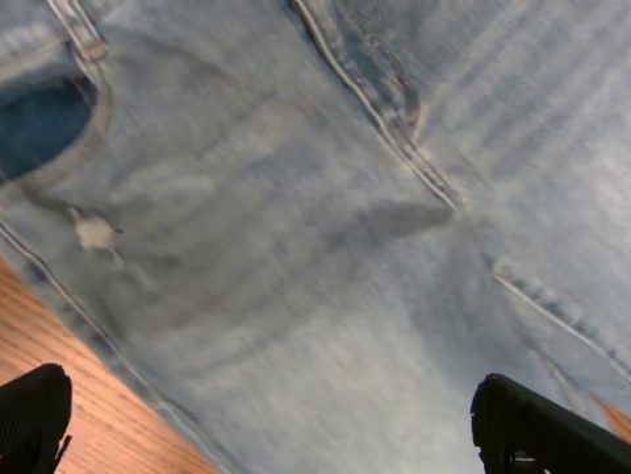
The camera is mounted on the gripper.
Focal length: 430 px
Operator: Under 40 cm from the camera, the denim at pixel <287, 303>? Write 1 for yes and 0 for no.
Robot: 1
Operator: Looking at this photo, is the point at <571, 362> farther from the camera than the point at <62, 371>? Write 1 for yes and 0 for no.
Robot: 1
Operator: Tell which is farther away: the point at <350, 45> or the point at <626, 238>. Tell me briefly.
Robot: The point at <626, 238>.
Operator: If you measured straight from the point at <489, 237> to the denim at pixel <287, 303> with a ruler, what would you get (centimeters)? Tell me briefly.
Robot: They're about 13.1 cm apart.
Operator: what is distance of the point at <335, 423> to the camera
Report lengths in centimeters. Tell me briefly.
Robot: Somewhere near 27.5 cm.
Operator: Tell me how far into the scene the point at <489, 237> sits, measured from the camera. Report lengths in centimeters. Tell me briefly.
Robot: The depth is 27.4 cm.
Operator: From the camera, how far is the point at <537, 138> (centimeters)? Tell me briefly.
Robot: Roughly 27.0 cm.
